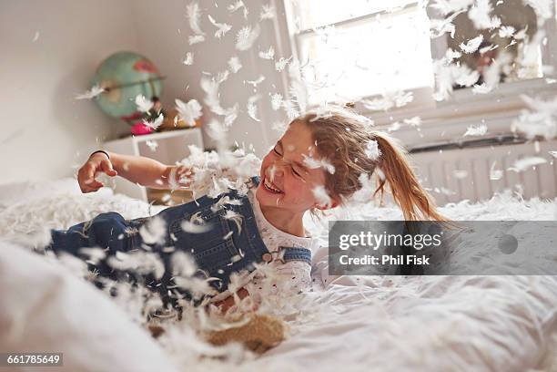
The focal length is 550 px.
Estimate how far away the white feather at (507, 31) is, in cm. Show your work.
Edges: (498, 31), (516, 31)
True size ≈ 6.7 cm
Apparent size = 516 - 498 = 18 px
Distance = focal length * true size / apparent size = 550 * 6.7 / 18 = 204.7 cm
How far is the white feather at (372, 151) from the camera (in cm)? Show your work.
Edges: (372, 139), (372, 159)
True size ≈ 4.6 cm
Apparent size = 159 - 139 = 20 px
Distance = focal length * true size / apparent size = 550 * 4.6 / 20 = 126.5 cm
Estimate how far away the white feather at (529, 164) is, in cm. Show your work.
Edges: (507, 170), (543, 157)
True size ≈ 14.0 cm
Apparent size = sqrt((543 - 507)^2 + (170 - 157)^2) = 38 px
Distance = focal length * true size / apparent size = 550 * 14.0 / 38 = 202.6 cm
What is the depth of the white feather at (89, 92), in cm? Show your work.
Edges: (76, 99), (100, 86)
True size ≈ 13.1 cm
Apparent size = sqrt((100 - 76)^2 + (99 - 86)^2) = 27 px
Distance = focal length * true size / apparent size = 550 * 13.1 / 27 = 266.9 cm
